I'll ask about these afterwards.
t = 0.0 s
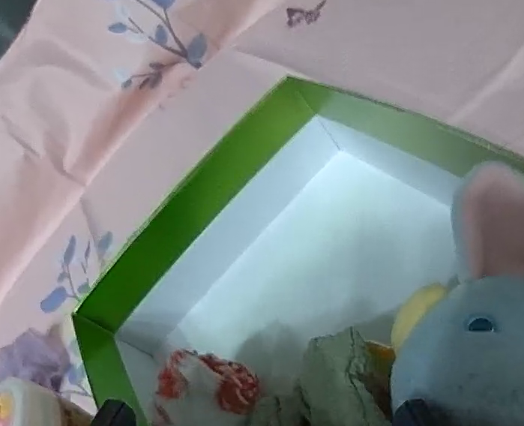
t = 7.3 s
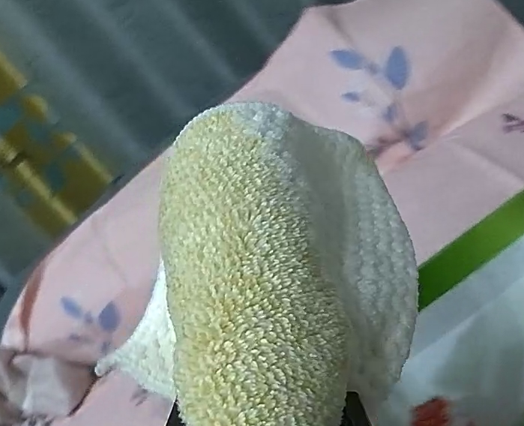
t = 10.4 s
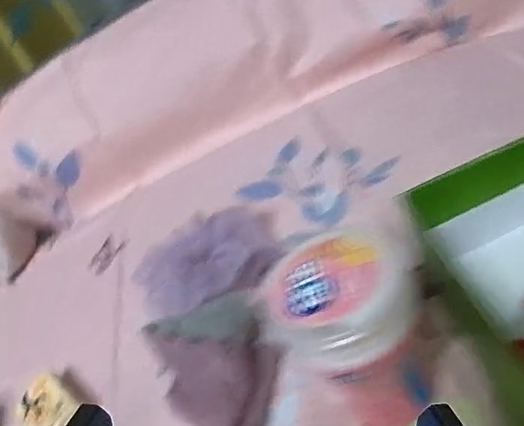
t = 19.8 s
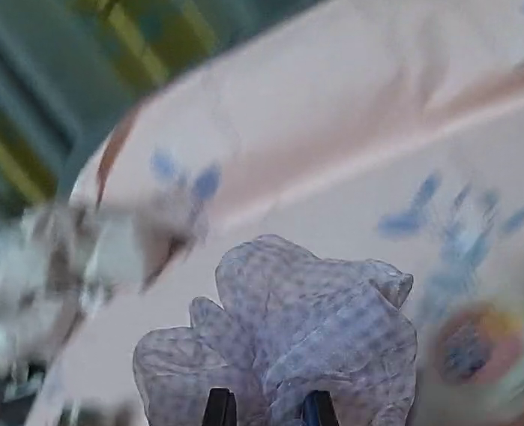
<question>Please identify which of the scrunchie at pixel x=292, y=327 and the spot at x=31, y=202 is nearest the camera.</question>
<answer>the scrunchie at pixel x=292, y=327</answer>
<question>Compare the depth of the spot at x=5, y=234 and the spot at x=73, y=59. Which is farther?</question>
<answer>the spot at x=73, y=59</answer>
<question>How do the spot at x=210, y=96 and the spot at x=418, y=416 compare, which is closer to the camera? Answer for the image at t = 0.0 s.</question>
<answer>the spot at x=418, y=416</answer>
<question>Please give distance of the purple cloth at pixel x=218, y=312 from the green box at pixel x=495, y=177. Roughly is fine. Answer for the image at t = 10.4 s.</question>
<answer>0.20 meters</answer>
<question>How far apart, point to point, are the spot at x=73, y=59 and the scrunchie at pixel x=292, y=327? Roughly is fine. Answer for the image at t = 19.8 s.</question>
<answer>1.07 meters</answer>
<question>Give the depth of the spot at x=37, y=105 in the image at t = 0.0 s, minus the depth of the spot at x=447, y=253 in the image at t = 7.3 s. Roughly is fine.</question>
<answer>0.24 meters</answer>
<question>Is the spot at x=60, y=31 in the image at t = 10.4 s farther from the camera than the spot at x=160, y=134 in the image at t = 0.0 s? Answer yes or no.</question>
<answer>yes</answer>
